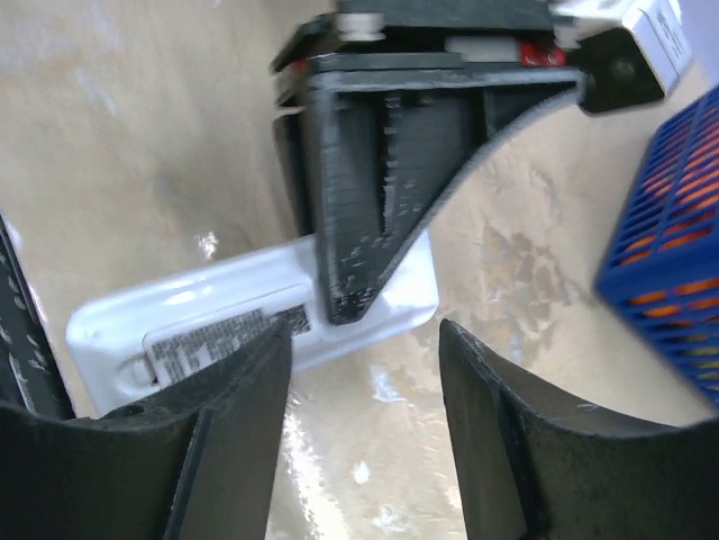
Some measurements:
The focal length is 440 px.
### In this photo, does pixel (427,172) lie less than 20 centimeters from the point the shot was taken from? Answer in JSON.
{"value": true}

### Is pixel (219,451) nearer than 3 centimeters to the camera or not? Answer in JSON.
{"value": false}

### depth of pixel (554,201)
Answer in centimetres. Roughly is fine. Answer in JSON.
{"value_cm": 36}

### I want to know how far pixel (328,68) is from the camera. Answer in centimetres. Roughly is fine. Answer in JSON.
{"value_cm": 12}

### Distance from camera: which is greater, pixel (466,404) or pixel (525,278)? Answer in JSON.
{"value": "pixel (525,278)"}

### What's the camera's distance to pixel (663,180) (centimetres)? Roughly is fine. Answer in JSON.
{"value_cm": 36}

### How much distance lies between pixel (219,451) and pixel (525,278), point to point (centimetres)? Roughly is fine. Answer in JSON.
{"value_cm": 28}

